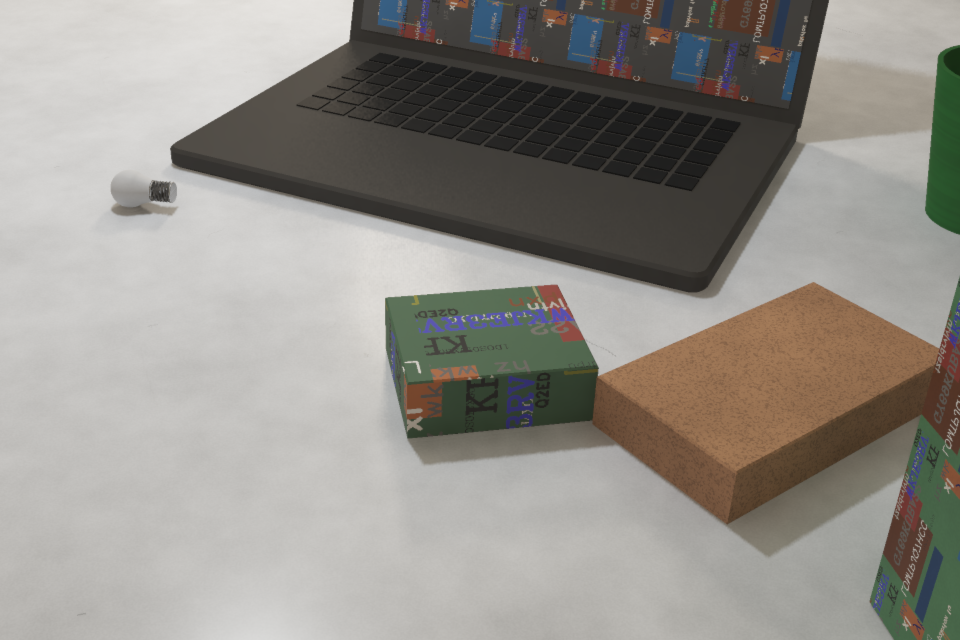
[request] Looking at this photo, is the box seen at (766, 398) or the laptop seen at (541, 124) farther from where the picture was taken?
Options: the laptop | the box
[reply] the laptop
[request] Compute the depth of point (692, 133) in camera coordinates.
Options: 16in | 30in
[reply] 30in
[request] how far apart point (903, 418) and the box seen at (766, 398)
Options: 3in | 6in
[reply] 3in
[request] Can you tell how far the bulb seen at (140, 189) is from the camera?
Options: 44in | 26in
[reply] 26in
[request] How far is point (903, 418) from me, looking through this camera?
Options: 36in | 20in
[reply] 20in
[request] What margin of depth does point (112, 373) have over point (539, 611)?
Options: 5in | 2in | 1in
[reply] 5in
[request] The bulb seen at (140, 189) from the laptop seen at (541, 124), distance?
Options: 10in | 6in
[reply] 10in
